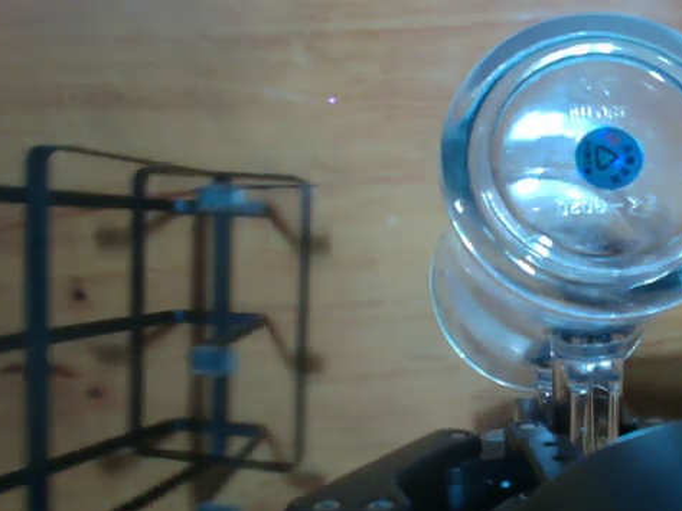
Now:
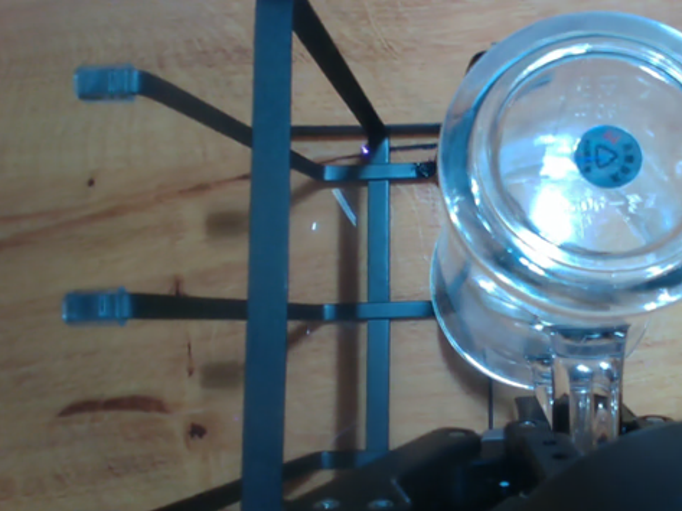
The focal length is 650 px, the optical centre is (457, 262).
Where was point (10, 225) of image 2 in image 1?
out of view
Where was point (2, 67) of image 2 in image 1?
out of view
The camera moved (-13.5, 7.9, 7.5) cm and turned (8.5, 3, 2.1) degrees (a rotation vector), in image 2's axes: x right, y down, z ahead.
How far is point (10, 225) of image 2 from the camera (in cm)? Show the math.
In image 1: out of view, so can't triangulate
Depth by eye: about 38.0 cm
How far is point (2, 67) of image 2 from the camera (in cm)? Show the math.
In image 1: out of view, so can't triangulate
Depth by eye: about 39.2 cm
